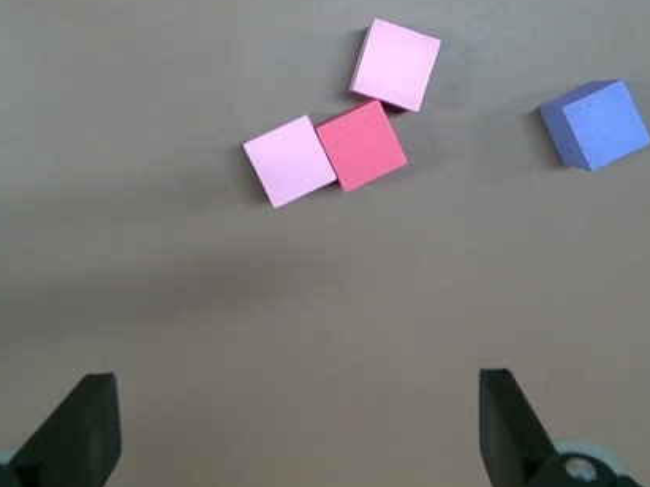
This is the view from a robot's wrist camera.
**Would you mind estimating how wide the red block at (362, 146) is? (in cm) Roughly is fine. Number only.**
6

**Tell me the distance between the purple block at (595, 124) and the red block at (362, 146). (in cm) Roughly is fine. Number only.**
20

**Could you estimate how far the purple block at (595, 124) is from the camera? (in cm) Roughly is fine. Number only.**
52

